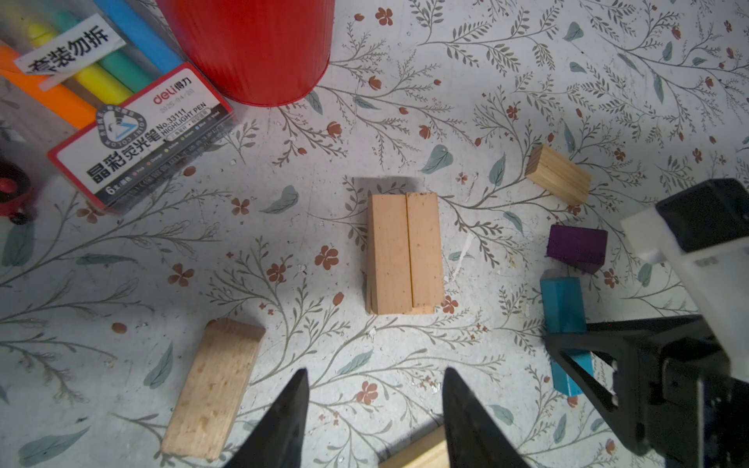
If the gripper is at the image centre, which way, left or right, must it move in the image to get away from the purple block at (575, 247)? left
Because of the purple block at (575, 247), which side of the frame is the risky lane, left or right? right
